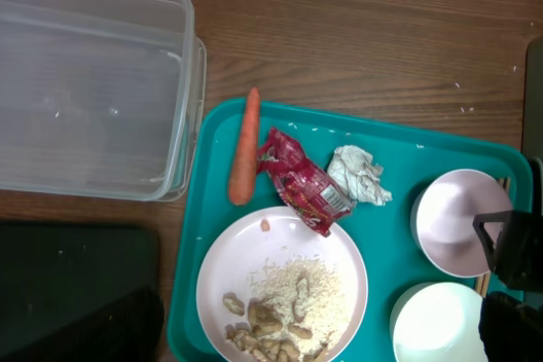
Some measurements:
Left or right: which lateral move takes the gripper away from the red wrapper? right
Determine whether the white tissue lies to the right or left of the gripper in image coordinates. right
